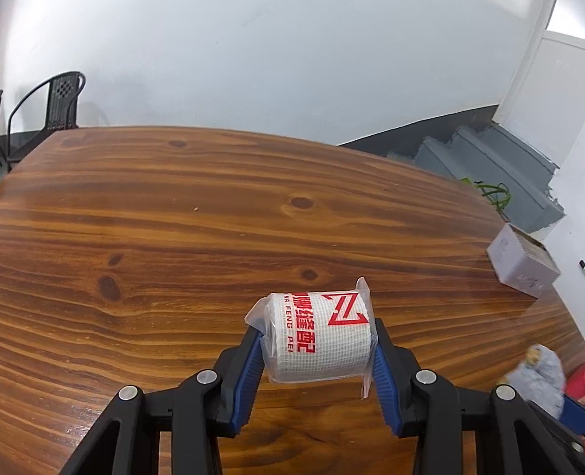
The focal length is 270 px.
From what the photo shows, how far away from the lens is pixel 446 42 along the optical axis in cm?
115.6

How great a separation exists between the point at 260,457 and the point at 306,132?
5.576ft

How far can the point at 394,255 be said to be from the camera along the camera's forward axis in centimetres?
28.6

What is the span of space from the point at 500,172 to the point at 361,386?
1.542 meters

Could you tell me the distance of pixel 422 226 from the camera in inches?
13.77

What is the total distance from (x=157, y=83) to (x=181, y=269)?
5.488ft

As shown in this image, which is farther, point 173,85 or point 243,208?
point 173,85

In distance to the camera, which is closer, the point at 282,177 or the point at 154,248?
the point at 154,248

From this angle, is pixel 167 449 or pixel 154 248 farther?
pixel 154 248

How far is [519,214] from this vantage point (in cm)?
99.8

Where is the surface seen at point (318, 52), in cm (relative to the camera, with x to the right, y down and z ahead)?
(12.3, -105.2, 128.2)

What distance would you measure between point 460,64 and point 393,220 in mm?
1684

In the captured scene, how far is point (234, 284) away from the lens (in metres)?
0.214

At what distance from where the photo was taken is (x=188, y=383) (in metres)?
0.071

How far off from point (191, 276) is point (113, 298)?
69 mm

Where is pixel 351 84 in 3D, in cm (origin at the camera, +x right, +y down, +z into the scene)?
(32.9, -91.4, 141.1)

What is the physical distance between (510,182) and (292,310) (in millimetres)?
1529

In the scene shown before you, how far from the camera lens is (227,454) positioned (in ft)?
0.384

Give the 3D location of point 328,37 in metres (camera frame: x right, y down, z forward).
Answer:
(0.171, -1.129, 1.220)

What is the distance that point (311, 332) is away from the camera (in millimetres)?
96

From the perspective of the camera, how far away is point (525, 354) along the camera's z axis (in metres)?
0.207

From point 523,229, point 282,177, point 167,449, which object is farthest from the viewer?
point 523,229

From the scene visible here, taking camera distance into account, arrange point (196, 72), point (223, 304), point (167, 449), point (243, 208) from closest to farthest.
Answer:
point (167, 449)
point (223, 304)
point (243, 208)
point (196, 72)
